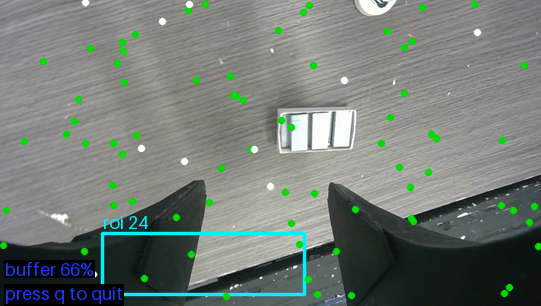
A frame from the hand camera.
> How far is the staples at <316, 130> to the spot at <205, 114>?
Straight line: 7.9 centimeters.
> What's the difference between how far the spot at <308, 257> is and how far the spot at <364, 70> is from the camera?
By about 5.8 centimeters.
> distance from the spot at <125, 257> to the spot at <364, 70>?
The distance is about 18.8 centimeters.
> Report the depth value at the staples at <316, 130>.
Roughly 19.5 centimeters from the viewpoint.
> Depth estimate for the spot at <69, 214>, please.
Close to 20.4 centimeters.
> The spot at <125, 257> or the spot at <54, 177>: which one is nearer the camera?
The spot at <125, 257> is nearer the lens.
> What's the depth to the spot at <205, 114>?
19.2 centimeters or so.
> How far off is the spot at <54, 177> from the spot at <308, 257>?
About 21.4 centimeters apart.
